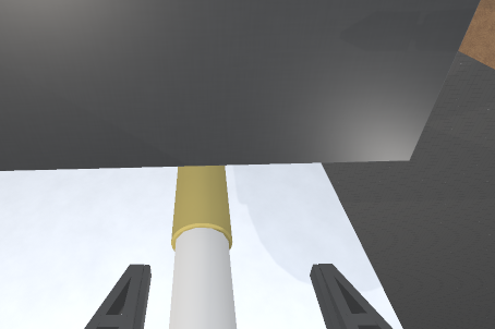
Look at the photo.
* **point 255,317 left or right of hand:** right
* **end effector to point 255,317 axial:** 186 mm
